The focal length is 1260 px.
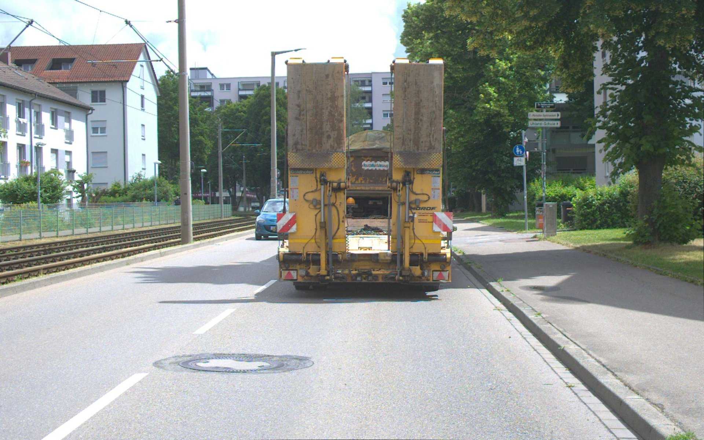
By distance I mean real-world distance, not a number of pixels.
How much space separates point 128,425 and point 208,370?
268 centimetres

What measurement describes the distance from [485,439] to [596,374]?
8.68ft

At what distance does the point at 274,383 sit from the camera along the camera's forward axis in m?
10.2

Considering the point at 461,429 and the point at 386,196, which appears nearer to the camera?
the point at 461,429

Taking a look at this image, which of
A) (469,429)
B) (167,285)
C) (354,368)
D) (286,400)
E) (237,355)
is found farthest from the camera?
(167,285)

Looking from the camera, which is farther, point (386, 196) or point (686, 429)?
point (386, 196)

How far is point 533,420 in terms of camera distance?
8.62 meters

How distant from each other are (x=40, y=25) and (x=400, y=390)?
32631 mm

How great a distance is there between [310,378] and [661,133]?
18.3 metres

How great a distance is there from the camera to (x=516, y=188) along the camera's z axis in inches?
2840

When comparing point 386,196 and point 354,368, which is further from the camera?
point 386,196

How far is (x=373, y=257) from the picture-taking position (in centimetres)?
1804

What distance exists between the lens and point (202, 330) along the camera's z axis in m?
14.0

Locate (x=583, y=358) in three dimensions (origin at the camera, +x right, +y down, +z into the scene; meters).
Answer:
(2.05, 1.24, 11.01)

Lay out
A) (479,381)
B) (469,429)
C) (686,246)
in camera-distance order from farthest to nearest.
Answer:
(686,246)
(479,381)
(469,429)

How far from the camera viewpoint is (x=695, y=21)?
24222mm

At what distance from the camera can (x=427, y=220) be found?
17.8 metres

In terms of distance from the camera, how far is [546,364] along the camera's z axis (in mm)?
11490

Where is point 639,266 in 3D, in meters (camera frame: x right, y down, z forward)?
(5.41, 0.94, 23.44)

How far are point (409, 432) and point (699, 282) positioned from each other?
39.3ft

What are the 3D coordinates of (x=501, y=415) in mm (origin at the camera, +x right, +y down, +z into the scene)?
(1053, 1379, 8703)

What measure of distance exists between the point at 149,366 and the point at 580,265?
14806 mm

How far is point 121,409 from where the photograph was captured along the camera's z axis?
8810 millimetres
